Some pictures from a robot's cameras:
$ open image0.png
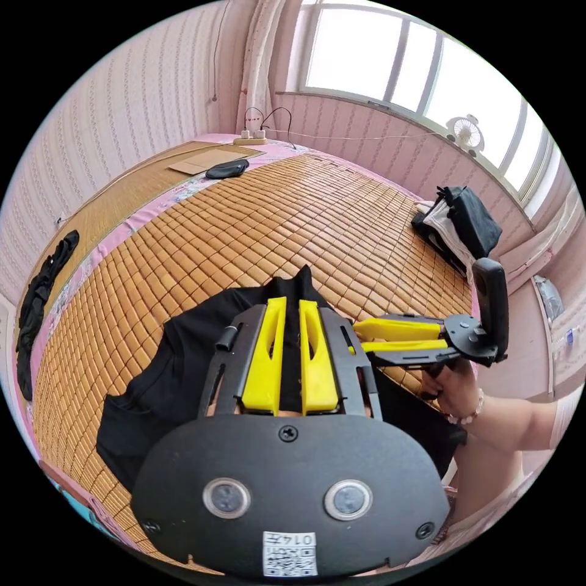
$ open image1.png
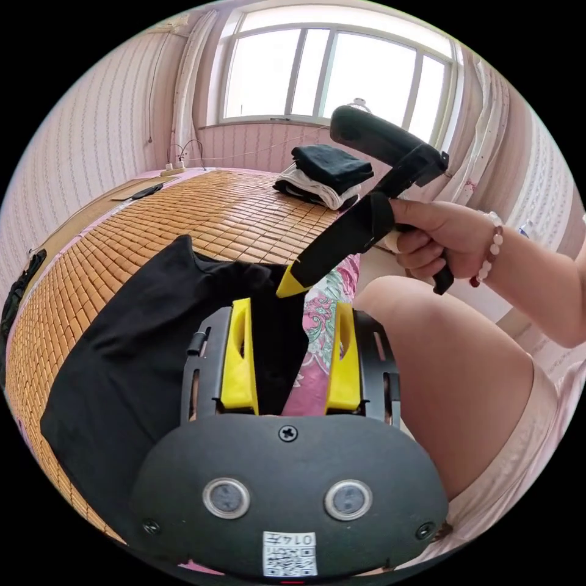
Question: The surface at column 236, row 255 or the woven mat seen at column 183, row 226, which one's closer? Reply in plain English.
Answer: Weighing the woven mat seen at column 183, row 226 against the surface at column 236, row 255 for camera distance, the nearer is the surface at column 236, row 255.

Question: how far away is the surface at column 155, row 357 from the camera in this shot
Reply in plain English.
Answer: The distance from the camera to the surface at column 155, row 357 is 15.6 cm.

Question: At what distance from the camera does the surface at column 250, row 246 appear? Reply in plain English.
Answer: In this image, the depth of the surface at column 250, row 246 is roughly 33.5 cm.

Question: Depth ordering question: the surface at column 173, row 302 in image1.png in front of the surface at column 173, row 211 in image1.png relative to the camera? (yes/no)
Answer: Yes.

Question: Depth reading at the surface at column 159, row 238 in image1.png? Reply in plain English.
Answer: In camera coordinates, the surface at column 159, row 238 in image1.png has a depth of 32.7 cm.

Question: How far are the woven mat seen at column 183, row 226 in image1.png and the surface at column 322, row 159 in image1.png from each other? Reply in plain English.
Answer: The actual distance between the woven mat seen at column 183, row 226 in image1.png and the surface at column 322, row 159 in image1.png is close to 50.8 cm.

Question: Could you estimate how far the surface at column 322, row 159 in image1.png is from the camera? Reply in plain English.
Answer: The distance between the lens and the surface at column 322, row 159 in image1.png is 48.3 cm.

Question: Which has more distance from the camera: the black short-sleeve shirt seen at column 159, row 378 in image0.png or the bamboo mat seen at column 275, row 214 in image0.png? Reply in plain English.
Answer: Of the bamboo mat seen at column 275, row 214 in image0.png and the black short-sleeve shirt seen at column 159, row 378 in image0.png, the one farther from the camera is the bamboo mat.

